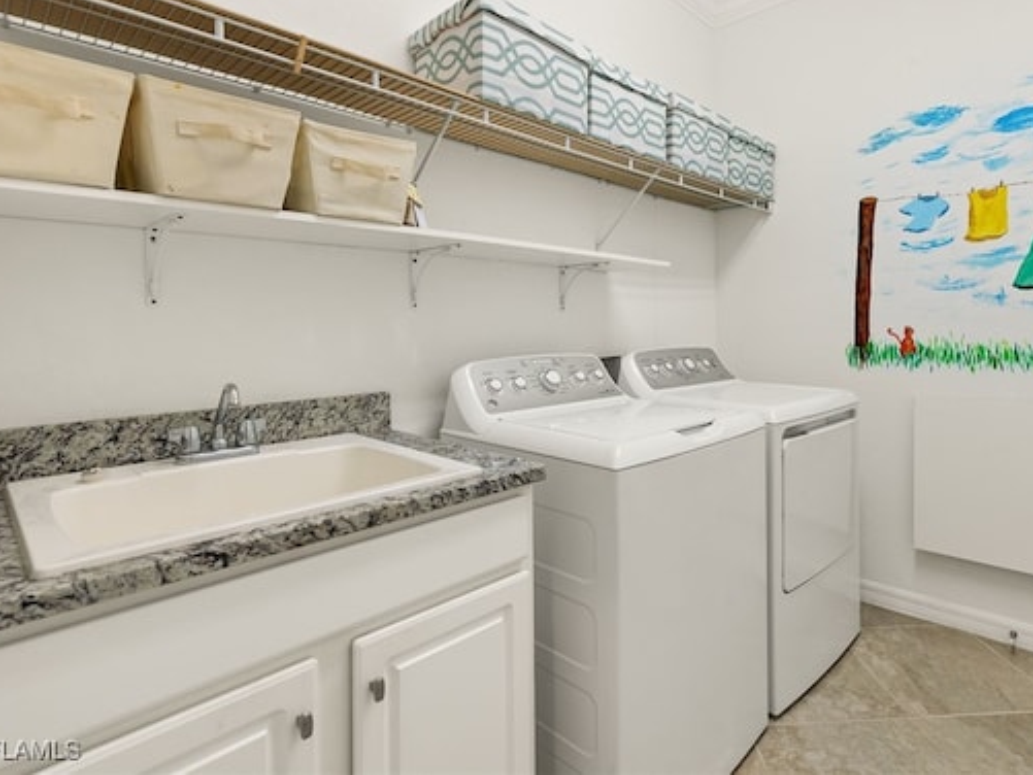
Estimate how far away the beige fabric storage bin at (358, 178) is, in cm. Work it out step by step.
Endpoints: (292, 163), (412, 187)
Physical span ~ 26.6 cm
Span in pixels = sqrt((412 - 292)**2 + (187 - 163)**2) = 122 px
Focal length ~ 600 px
Distance = focal length * physical span / span in pixels = 600 * 26.6 / 122 = 130.8 cm
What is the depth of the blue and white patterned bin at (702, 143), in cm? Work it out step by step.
Endpoints: (671, 93), (724, 183)
Physical span ~ 40.1 cm
Span in pixels = sqrt((724 - 671)**2 + (183 - 93)**2) = 104 px
Distance = focal length * physical span / span in pixels = 600 * 40.1 / 104 = 231.3 cm
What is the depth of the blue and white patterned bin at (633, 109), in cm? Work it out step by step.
Endpoints: (595, 57), (664, 160)
Physical span ~ 41.4 cm
Span in pixels = sqrt((664 - 595)**2 + (160 - 57)**2) = 124 px
Distance = focal length * physical span / span in pixels = 600 * 41.4 / 124 = 200.3 cm
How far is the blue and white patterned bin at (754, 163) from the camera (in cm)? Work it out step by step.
Endpoints: (734, 126), (770, 200)
Physical span ~ 36.8 cm
Span in pixels = sqrt((770 - 734)**2 + (200 - 126)**2) = 82 px
Distance = focal length * physical span / span in pixels = 600 * 36.8 / 82 = 269.3 cm
